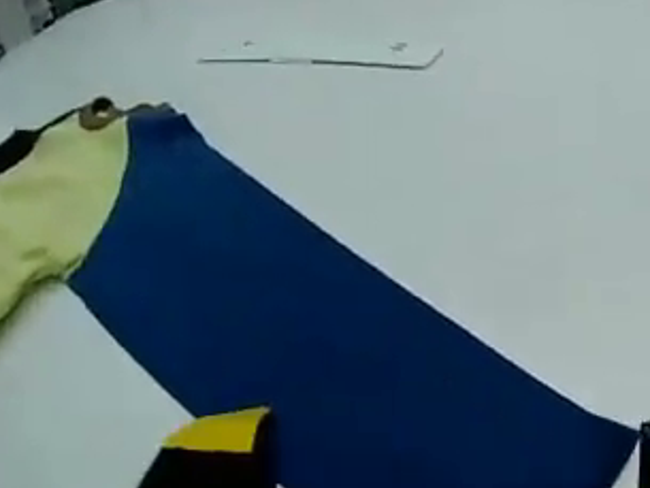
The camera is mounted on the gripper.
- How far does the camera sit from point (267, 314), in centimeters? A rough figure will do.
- roughly 21 centimeters
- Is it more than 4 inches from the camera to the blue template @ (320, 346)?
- yes
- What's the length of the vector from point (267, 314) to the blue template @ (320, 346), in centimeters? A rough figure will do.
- roughly 3 centimeters
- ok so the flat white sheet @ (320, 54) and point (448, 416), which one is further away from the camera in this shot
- the flat white sheet @ (320, 54)
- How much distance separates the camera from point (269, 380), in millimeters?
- roughly 189 millimeters
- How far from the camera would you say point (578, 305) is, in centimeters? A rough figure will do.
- roughly 17 centimeters
